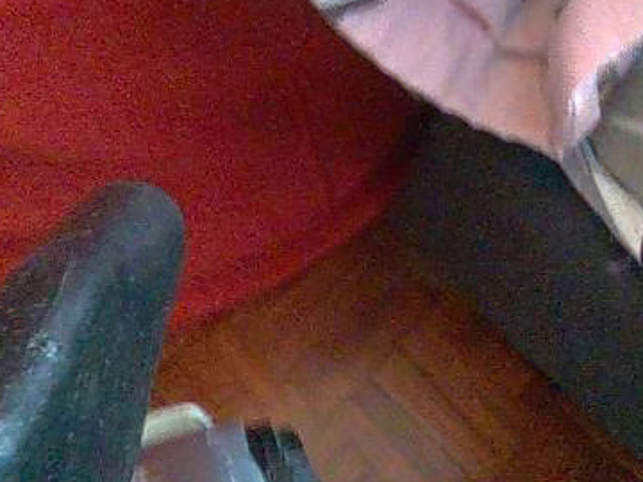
1. Please report the distance between the lens and the surface at (147, 315).
9 cm
2. Which is farther away in this picture, the surface at (86, 58) or the surface at (227, 377)?
the surface at (227, 377)
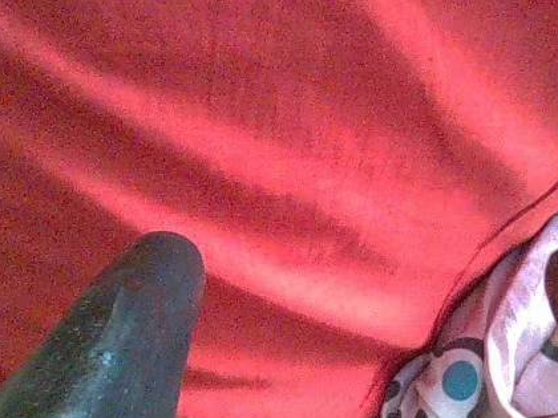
3. Please report the distance between the lens and the surface at (403, 39).
13 cm
4. Which is farther away in this picture, the surface at (164, 289) or the surface at (141, 209)?
the surface at (141, 209)
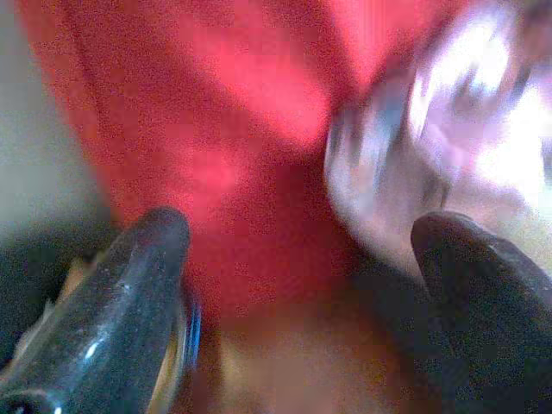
5. Please report the distance between the lens and the surface at (95, 295).
6 cm
6. Which is farther away in this picture, the surface at (295, 304) or the surface at (271, 109)?
the surface at (295, 304)
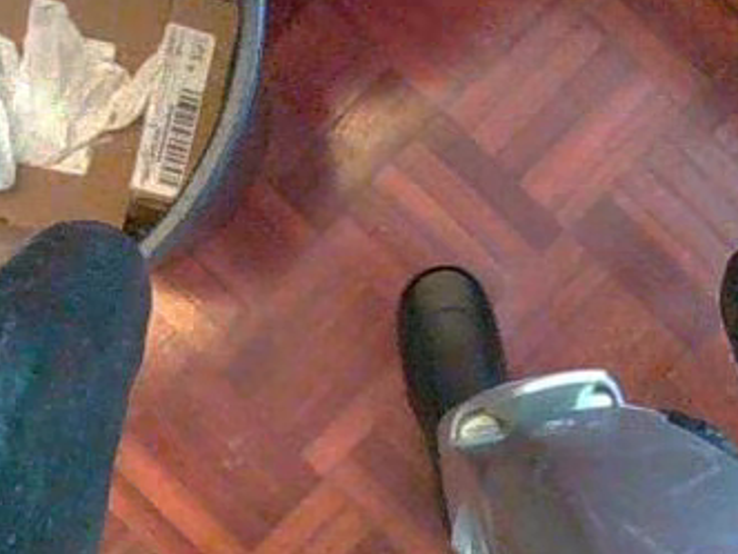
7. Please report the distance between the lens and the surface at (63, 107).
51 cm
8. Which is farther away in this picture, the surface at (570, 127) or the surface at (125, 18)?
the surface at (570, 127)
